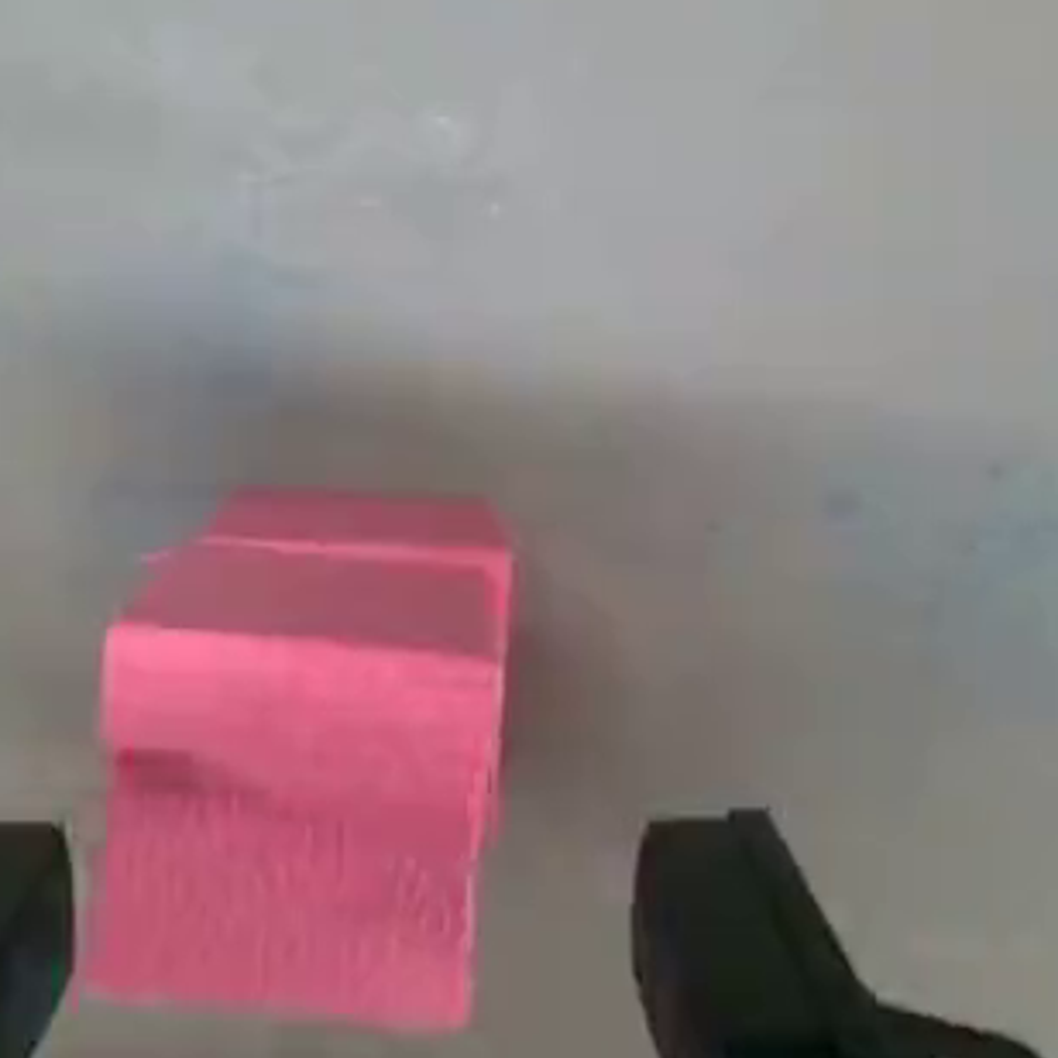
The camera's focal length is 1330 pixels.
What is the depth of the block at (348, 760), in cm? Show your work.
True span ≈ 5.9 cm
Endpoints: (105, 742), (496, 772)
Apparent span = sqrt((496 - 105)^2 + (772 - 742)^2) = 392 px
Depth = focal length * true span / apparent span = 1330 * 5.9 / 392 = 20.0 cm
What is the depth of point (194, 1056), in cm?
33.1
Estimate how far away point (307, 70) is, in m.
0.303
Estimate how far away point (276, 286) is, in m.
0.308
